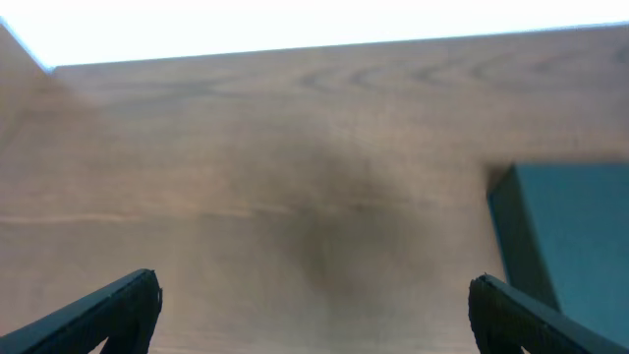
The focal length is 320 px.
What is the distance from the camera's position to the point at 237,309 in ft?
1.22

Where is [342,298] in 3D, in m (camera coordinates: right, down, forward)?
(0.030, 0.139, 0.368)

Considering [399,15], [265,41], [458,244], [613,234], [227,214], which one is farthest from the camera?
[265,41]

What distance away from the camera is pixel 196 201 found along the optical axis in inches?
17.78

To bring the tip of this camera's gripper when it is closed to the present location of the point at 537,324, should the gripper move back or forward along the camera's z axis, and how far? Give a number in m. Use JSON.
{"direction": "back", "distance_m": 0.028}

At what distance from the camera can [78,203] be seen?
0.47 meters

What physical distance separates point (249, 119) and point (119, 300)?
1.536ft

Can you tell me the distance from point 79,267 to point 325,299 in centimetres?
32.5

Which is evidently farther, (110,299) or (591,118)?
(591,118)

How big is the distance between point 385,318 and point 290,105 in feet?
1.15

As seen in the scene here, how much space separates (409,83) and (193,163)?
37.3cm

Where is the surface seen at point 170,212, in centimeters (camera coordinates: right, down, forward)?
(-20.5, 4.9, 44.6)

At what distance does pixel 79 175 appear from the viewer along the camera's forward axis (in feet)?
1.62

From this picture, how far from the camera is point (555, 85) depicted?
506mm

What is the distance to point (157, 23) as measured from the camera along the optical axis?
0.56 metres

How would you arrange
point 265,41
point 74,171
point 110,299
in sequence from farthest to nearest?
point 265,41 → point 74,171 → point 110,299

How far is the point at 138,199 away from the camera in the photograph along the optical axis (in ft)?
1.51

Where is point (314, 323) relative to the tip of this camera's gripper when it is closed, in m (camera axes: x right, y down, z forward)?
(-0.002, 0.129, 0.262)

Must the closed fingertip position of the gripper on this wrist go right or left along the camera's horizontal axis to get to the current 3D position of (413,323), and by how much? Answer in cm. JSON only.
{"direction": "right", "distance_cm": 10.7}

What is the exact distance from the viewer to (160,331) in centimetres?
36.6

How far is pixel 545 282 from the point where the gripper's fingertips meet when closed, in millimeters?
292

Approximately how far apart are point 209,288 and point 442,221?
0.30 m

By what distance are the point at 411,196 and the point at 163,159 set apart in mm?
374

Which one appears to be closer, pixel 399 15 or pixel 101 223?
pixel 101 223

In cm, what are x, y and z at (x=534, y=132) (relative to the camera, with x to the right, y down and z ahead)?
(31.9, -6.7, 46.4)

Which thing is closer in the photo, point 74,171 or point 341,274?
point 341,274

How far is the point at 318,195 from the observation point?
44.0cm
